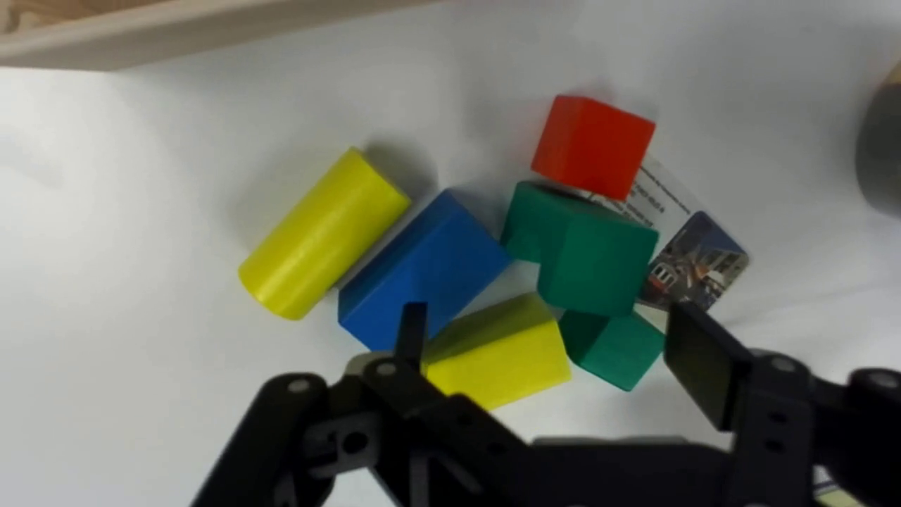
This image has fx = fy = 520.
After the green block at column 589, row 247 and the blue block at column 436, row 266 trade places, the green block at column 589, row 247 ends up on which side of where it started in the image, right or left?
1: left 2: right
1: left
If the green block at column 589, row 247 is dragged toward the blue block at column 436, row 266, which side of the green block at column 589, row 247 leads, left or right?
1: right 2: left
2: left
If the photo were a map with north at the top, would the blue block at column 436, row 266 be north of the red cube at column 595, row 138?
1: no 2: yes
1: no
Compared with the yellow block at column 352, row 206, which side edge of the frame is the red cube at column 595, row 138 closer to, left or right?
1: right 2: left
1: right
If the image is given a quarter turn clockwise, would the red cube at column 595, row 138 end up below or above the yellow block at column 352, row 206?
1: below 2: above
1: below
